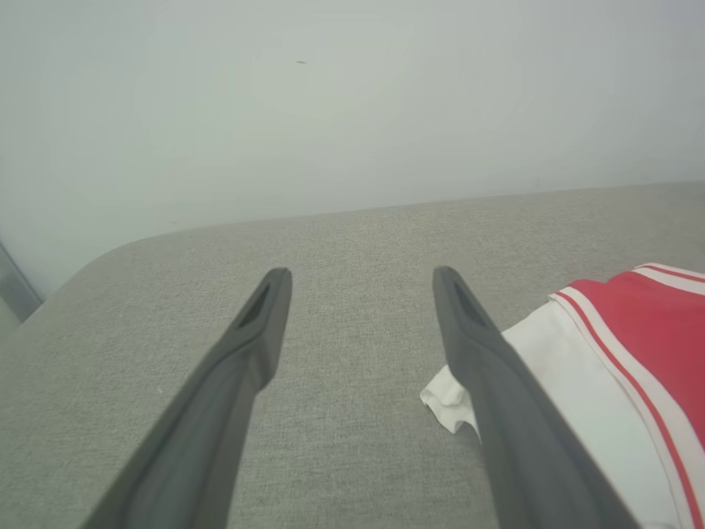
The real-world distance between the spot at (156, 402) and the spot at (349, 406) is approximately 12.5 cm.
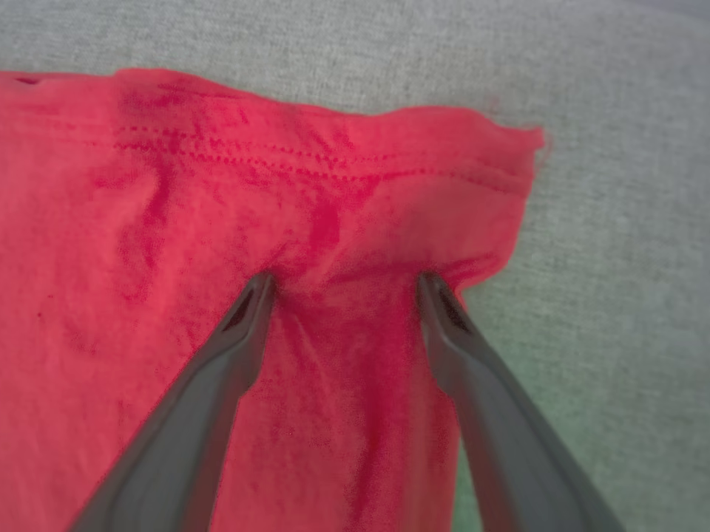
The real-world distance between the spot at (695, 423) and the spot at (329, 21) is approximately 17.0 cm.
